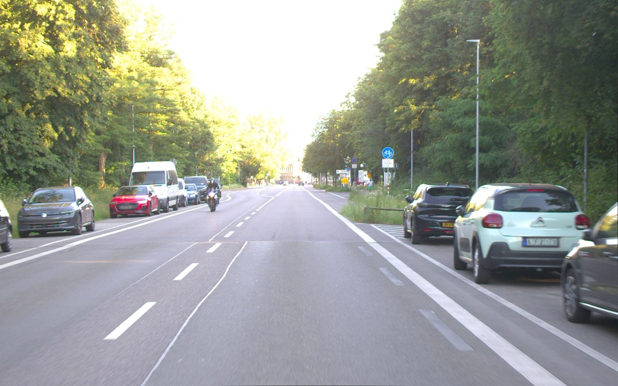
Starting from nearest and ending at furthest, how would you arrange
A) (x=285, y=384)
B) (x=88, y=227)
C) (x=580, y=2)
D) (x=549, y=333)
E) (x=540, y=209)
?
1. (x=285, y=384)
2. (x=549, y=333)
3. (x=540, y=209)
4. (x=580, y=2)
5. (x=88, y=227)

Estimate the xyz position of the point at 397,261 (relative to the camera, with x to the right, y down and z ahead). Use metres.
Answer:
(1.69, 1.33, 20.43)

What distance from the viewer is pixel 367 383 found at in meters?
8.27

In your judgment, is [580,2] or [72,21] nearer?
[580,2]

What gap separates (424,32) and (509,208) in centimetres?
5947

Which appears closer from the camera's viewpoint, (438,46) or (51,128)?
(51,128)

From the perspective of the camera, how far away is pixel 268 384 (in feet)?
26.8

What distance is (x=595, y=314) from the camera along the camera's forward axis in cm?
1163

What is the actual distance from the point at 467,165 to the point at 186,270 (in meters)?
51.6

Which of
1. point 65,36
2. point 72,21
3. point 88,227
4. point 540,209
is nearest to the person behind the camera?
point 540,209

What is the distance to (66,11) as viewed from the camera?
5471cm

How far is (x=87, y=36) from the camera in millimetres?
55619

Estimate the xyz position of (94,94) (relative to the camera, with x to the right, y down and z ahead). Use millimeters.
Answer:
(-10658, -4750, 55395)

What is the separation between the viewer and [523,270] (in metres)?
16.3

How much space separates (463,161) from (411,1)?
1107 cm

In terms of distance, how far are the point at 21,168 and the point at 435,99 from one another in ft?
101

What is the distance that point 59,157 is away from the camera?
183 ft

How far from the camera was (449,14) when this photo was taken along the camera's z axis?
7049 centimetres

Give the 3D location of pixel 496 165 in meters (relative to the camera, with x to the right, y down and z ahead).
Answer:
(11.64, -1.44, 67.77)

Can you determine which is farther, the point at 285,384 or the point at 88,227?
the point at 88,227

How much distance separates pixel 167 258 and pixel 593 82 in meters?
11.4

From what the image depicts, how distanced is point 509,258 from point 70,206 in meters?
19.0

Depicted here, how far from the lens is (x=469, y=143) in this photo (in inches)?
2606
